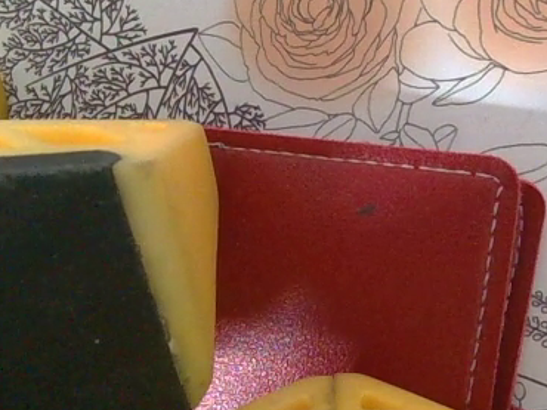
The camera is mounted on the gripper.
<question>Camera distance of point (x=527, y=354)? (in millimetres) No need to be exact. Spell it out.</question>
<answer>one hundred three millimetres</answer>
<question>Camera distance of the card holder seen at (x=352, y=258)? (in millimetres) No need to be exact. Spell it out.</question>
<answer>ninety-seven millimetres</answer>
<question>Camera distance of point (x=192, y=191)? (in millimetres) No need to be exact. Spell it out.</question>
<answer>seventy-six millimetres</answer>
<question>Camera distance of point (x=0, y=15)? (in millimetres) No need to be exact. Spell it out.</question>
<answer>one hundred fifty-one millimetres</answer>
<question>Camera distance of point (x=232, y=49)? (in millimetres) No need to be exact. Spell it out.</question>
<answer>one hundred twenty-four millimetres</answer>
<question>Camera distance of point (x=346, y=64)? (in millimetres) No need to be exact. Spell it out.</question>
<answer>one hundred fourteen millimetres</answer>
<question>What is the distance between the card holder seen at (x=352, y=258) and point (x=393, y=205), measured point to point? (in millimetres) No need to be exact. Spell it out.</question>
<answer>eleven millimetres</answer>
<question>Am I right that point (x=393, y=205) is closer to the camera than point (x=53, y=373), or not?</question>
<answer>no</answer>
